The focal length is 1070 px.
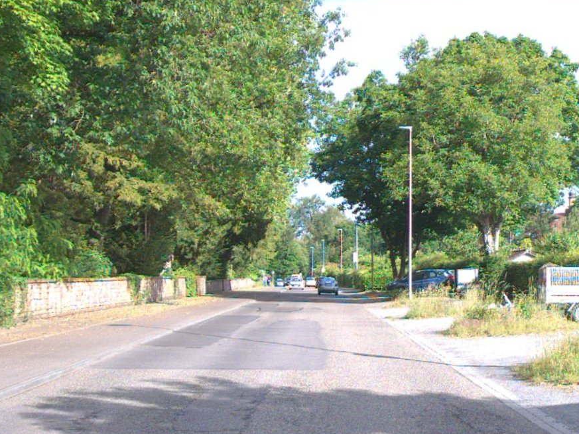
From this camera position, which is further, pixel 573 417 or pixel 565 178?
pixel 565 178

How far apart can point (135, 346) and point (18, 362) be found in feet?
16.6

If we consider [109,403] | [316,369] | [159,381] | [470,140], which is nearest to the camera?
[109,403]

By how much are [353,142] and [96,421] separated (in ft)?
203

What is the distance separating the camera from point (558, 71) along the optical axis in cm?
6239

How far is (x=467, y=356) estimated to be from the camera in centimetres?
1862

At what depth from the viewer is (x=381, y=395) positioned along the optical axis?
40.3ft

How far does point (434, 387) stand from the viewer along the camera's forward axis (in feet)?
43.8

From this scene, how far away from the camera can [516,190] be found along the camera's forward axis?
54.3m

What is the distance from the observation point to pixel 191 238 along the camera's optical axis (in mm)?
72302

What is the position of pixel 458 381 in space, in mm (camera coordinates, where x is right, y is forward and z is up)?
(2257, 14110, -2091)

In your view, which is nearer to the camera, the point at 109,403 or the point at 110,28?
the point at 109,403

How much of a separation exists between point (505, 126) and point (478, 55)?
3.88 metres

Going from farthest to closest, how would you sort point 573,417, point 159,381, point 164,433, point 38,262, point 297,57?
point 297,57 → point 38,262 → point 159,381 → point 573,417 → point 164,433

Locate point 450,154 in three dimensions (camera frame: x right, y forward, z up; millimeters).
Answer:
(8087, 53514, 3002)

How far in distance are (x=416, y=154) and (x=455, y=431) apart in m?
46.2

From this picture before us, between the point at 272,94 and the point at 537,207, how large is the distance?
26153 mm

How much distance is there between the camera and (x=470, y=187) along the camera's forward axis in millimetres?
54224

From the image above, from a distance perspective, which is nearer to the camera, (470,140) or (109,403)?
(109,403)

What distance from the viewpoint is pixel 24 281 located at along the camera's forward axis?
3157 cm

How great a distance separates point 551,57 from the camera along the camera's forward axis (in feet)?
209

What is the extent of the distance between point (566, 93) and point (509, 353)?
45.7 m

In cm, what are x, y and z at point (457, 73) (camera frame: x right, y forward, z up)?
(841, 5362, 684)
